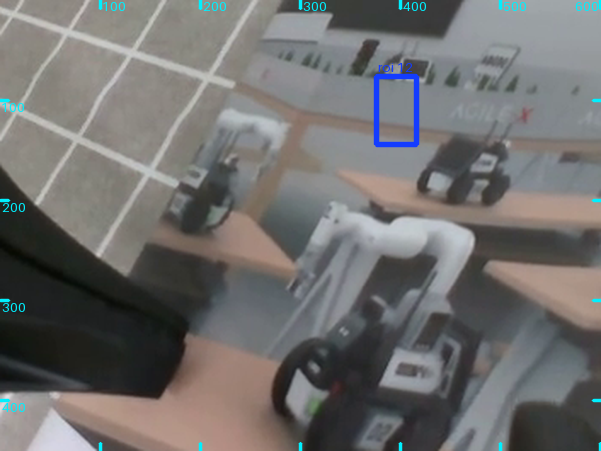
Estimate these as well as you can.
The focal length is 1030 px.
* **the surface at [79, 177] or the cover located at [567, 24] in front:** cover located at [567, 24]
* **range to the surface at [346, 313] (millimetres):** 230
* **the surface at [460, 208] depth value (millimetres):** 226
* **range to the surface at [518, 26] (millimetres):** 237
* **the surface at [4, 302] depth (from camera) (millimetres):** 218
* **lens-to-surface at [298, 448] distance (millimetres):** 222
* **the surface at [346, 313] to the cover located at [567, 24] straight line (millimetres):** 80
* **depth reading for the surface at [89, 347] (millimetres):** 227
